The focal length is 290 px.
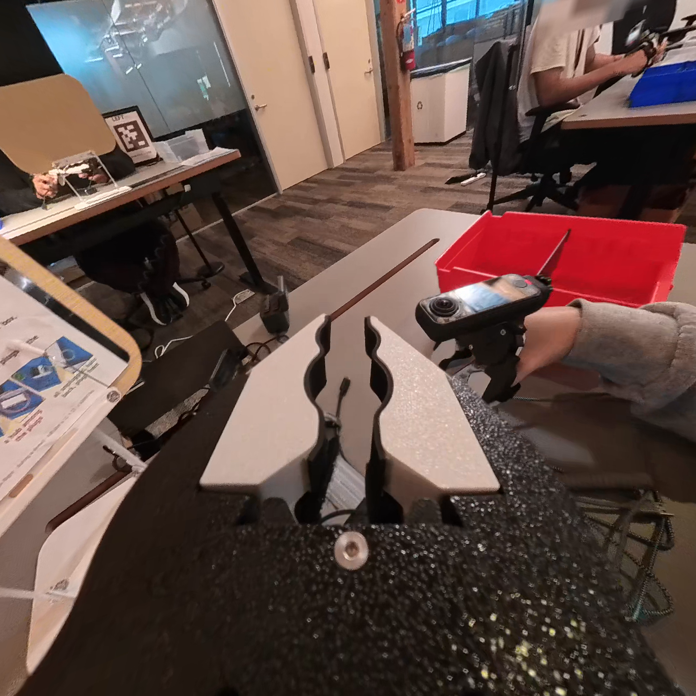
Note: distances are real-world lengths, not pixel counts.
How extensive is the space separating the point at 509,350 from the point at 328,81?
493.1 cm

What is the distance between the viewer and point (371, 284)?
668 millimetres

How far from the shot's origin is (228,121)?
3276 millimetres

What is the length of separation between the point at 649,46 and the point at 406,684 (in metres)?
2.524

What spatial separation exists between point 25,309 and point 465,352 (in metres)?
0.466

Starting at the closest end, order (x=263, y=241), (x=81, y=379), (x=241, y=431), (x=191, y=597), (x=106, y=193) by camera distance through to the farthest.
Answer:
1. (x=191, y=597)
2. (x=241, y=431)
3. (x=81, y=379)
4. (x=106, y=193)
5. (x=263, y=241)

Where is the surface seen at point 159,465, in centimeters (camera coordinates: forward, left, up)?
(6.7, 4.3, -2.7)

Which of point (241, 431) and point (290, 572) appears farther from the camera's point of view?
point (241, 431)

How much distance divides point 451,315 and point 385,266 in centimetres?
48.5

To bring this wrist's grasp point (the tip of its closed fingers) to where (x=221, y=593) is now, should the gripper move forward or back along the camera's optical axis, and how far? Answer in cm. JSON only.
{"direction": "back", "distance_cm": 10.7}

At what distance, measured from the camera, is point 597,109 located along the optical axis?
138.0 centimetres

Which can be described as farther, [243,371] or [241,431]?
[243,371]

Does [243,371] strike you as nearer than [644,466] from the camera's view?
No

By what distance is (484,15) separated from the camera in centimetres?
382.9

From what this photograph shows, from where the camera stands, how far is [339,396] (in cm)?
45.5

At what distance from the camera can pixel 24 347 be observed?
271 millimetres

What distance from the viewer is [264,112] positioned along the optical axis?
11.378ft

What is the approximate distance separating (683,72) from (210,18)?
12.444 ft

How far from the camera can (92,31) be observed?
94.43 inches

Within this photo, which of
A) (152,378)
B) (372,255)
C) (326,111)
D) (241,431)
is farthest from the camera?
(326,111)

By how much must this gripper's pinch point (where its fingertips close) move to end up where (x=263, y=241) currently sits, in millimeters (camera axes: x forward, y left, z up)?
(2722, 830, 1035)

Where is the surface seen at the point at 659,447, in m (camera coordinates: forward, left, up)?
(0.321, -0.343, -0.110)

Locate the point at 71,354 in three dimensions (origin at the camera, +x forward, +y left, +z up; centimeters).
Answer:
(30.4, 28.7, -0.7)

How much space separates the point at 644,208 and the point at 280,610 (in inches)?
85.01

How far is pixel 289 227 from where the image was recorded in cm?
301.2

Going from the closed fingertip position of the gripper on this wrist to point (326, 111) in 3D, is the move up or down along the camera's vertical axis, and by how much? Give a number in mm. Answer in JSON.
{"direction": "up", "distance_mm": 3142}

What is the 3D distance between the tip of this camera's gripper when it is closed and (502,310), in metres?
0.176
